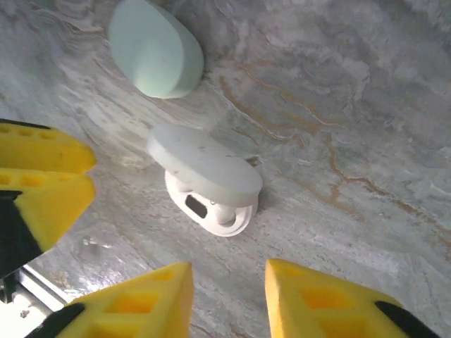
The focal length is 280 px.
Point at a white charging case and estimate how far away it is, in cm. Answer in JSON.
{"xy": [212, 183], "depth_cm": 10.9}
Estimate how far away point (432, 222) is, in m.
0.12
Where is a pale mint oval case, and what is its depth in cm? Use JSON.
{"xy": [156, 52], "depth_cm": 14.1}
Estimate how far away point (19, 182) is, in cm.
13.3
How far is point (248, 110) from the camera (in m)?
0.15
